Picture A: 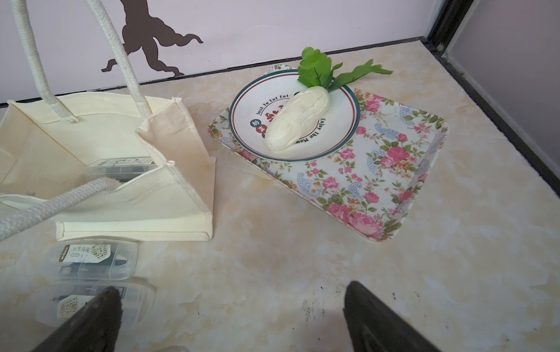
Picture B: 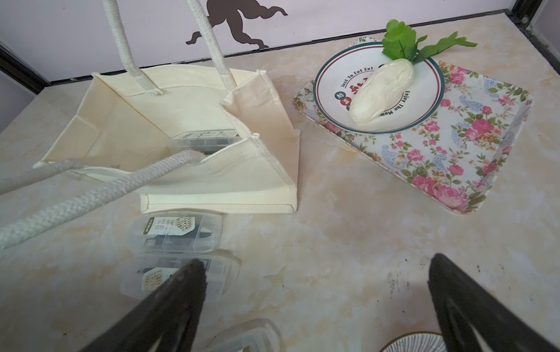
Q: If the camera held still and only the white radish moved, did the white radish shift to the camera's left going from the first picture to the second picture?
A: no
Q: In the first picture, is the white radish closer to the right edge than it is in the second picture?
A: no
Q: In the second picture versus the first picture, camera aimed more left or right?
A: left
